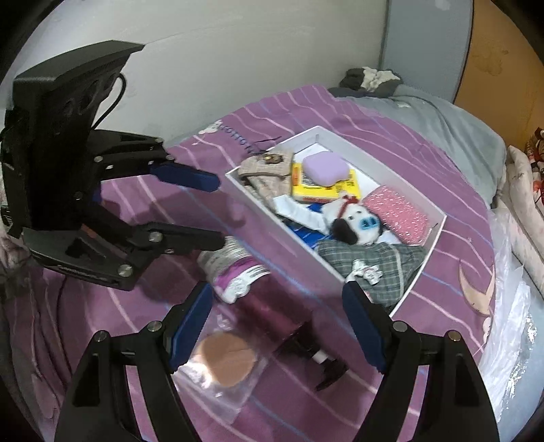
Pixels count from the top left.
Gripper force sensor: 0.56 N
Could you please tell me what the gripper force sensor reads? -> The gripper force sensor reads 0.56 N.
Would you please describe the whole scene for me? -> Black gripper parts reach in from the left and bottom edges over a purple floral cover. An open white box holds assorted soft and packaged items, and a dark pink bottle-like object and a clear packet with a round beige item lie outside it. Behind them are a grey cloth, a pale wall and a brown wooden surface.
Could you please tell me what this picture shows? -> A black gripper is held above a purple patterned cover, where an open white box full of small items sits near a few loose objects.
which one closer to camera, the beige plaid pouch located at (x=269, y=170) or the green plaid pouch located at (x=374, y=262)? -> The green plaid pouch
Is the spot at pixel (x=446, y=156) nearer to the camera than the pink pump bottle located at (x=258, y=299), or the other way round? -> The pink pump bottle located at (x=258, y=299)
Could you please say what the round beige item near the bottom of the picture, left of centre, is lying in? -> A clear plastic packet
